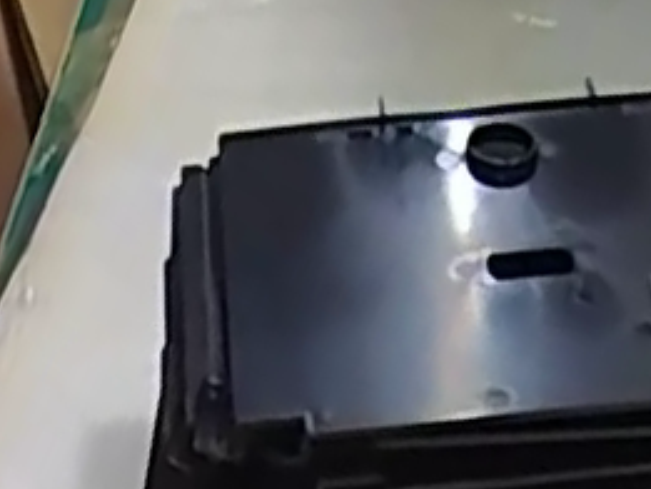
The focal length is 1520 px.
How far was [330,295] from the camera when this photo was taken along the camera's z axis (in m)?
0.41

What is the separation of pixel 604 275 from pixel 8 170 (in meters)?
0.45

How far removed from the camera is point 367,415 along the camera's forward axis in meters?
0.36

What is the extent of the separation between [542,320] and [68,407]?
0.741ft

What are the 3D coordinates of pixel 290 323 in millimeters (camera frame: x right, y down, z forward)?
(-9, 20, 396)

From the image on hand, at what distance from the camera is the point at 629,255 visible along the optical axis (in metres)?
0.41

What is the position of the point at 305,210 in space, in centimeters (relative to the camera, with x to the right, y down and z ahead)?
(-0.6, -1.0, 43.4)

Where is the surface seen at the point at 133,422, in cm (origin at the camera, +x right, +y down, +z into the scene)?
(-6.9, 6.4, 54.4)

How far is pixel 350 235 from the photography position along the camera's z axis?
42.7 cm

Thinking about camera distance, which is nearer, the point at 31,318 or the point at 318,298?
the point at 318,298

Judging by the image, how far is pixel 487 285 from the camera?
1.323 ft

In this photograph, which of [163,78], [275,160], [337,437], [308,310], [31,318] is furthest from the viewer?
[163,78]

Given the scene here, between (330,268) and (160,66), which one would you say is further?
(160,66)

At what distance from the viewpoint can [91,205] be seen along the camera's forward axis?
0.67m

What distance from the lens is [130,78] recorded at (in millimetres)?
746

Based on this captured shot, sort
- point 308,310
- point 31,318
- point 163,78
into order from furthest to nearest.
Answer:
1. point 163,78
2. point 31,318
3. point 308,310

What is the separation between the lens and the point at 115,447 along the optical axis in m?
0.54

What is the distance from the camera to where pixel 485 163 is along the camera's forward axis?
17.21 inches

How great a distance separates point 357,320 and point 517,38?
403 mm

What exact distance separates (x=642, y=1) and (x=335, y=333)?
406mm

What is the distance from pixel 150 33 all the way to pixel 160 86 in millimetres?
36

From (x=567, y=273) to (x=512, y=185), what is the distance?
47 millimetres

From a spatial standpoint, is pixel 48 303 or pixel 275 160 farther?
pixel 48 303
